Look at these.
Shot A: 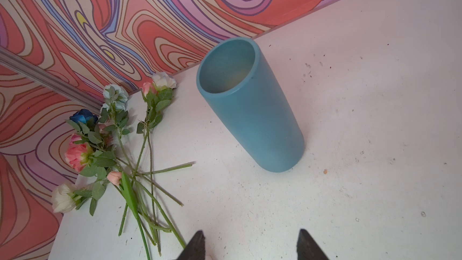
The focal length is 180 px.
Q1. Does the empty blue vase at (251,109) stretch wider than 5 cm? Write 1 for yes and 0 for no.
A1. 1

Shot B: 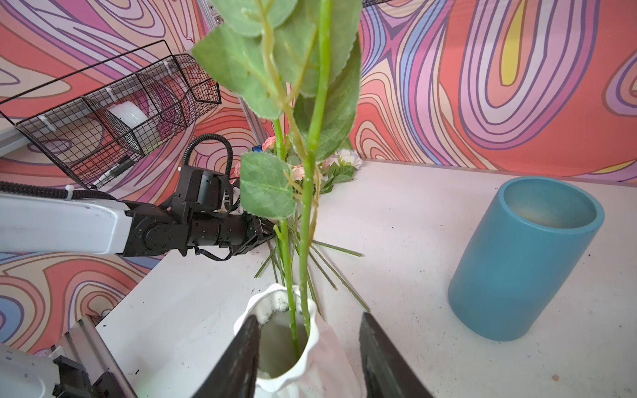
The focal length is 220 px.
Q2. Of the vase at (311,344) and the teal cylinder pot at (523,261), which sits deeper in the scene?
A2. The more distant is the teal cylinder pot.

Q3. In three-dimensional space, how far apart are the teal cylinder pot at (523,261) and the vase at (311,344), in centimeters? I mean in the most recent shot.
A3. About 22.2 cm, straight-line.

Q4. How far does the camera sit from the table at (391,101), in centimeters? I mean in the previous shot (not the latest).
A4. Roughly 30.9 cm.

